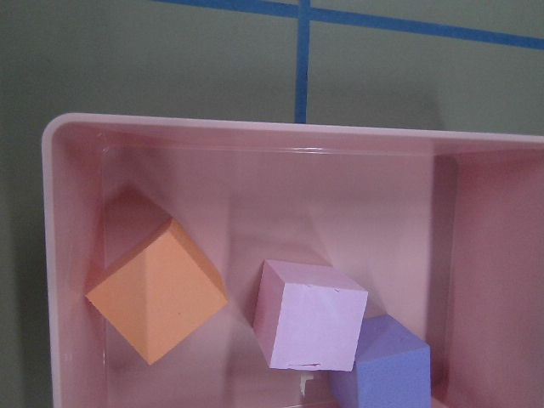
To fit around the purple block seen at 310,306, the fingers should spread 8.2cm.
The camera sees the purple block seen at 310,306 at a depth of 27.1cm.
